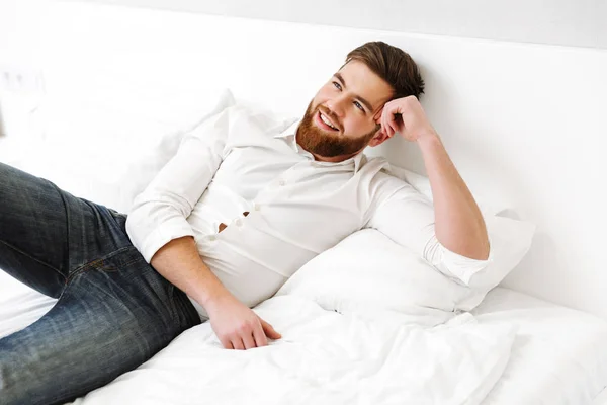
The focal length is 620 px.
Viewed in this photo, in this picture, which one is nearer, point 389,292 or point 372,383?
point 372,383

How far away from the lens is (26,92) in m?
2.54

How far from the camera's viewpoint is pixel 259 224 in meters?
1.44

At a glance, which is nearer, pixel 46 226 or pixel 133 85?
pixel 46 226

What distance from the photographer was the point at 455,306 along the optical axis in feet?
4.24

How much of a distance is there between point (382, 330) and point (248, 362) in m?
0.26

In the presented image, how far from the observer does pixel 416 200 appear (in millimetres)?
1397

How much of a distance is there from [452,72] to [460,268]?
0.46 metres

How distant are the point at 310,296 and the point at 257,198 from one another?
11.2 inches

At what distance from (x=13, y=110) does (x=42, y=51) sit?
0.94 ft

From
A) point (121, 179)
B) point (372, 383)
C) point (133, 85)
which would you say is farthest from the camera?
point (133, 85)

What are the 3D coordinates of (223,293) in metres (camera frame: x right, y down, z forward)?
(-0.17, 0.19, 1.31)

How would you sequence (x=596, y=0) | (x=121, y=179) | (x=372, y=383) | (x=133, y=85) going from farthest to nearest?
(x=133, y=85) > (x=121, y=179) > (x=596, y=0) > (x=372, y=383)

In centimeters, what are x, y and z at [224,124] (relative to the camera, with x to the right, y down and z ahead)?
(-21, -20, 162)

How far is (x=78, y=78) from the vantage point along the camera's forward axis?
2314 millimetres

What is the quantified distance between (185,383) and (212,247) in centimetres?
41

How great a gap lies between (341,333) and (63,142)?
112 cm

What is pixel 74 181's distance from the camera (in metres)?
1.74

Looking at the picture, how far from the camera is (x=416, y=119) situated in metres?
1.36

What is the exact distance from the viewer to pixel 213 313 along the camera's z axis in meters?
1.27

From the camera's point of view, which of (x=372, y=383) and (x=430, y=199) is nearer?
(x=372, y=383)

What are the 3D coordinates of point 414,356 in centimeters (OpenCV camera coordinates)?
(19, 27, 108)

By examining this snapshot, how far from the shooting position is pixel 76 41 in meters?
2.40
